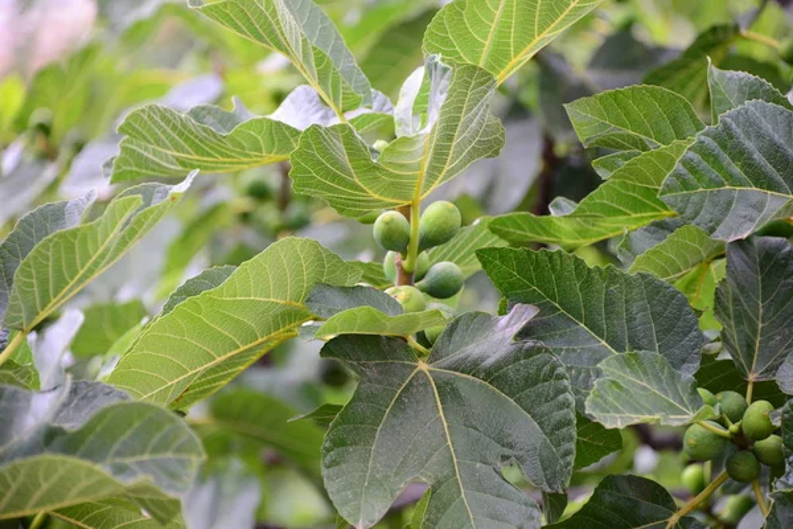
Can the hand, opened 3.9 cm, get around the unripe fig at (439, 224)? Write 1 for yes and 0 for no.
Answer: 1
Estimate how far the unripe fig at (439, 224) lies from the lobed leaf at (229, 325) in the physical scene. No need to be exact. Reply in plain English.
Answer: Estimated: 15 cm.
